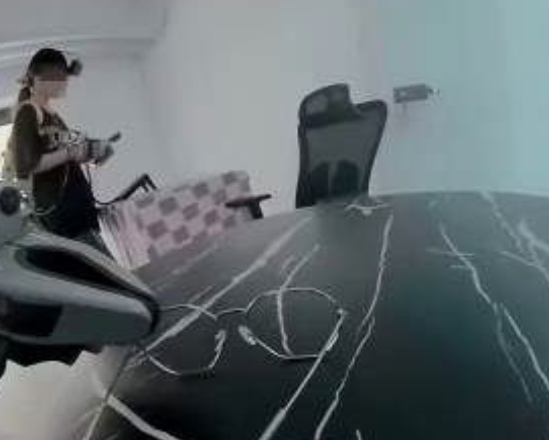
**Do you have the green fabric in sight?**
No.

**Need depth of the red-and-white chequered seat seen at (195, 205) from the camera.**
4.7 feet.

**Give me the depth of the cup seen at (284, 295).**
Can't see any cup.

